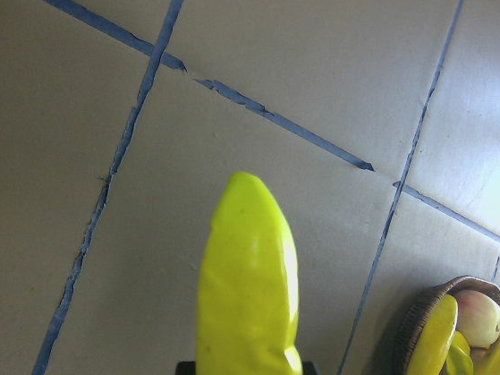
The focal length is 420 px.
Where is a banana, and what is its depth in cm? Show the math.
Pixel: (247, 311)
Edges: (200, 273), (296, 273)
Size in pixels = 296 - 200 = 96 px
Real size ≈ 3.1 cm
Depth = focal length × real size / size in pixels = 420 × 3.1 / 96 = 13.6 cm
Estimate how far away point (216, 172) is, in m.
0.392
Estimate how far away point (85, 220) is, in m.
0.328
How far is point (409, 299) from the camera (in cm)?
62.4
